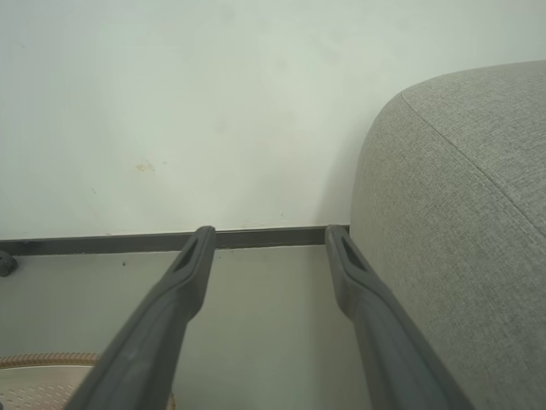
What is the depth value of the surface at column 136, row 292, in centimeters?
It's 53.2 centimeters away.

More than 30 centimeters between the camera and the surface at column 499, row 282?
no

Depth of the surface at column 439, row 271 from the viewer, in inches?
It's roughly 6.4 inches from the lens.

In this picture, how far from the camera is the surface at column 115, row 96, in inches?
17.1 inches or so.

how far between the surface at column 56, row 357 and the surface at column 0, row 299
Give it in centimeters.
Approximately 43.4 centimeters.

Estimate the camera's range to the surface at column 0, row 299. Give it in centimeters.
Around 56.5 centimeters.

